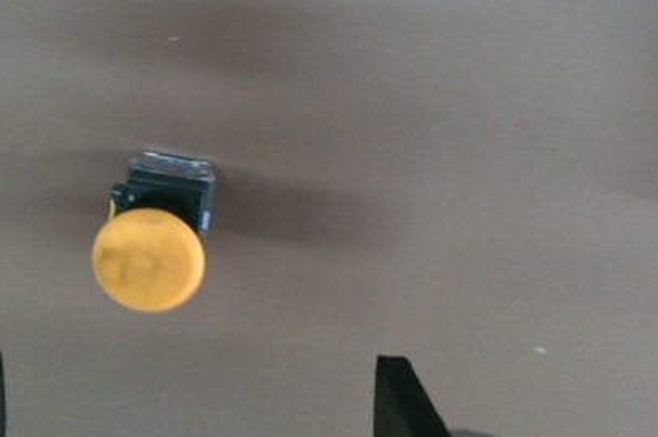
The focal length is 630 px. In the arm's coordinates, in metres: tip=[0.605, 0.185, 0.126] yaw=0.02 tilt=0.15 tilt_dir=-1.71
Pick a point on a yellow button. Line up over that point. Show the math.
Yellow button: at (147, 255)
Where the gripper would land: (208, 271)
Offset right in the picture ≈ -0.020 m
Offset up in the picture ≈ 0.006 m
Picture right, in the arm's axes = (cos(yaw), sin(yaw)) = (cos(0.02), sin(0.02)) = (1.000, 0.020)
Picture up, in the arm's axes = (-sin(yaw), cos(yaw)) = (-0.020, 1.000)
Move = offset right × picture right + offset up × picture up = -0.020 × (1.000, 0.020) + 0.006 × (-0.020, 1.000) = (-0.020, 0.006) m
Goal = tip + move = (0.605, 0.185) + (-0.020, 0.006) = (0.585, 0.191) m
Distance to move = √((-0.020)² + 0.006²) = 0.021 m
Lined up before the move (within 0.02 m)? 0.021 ≥ 0.02, so no
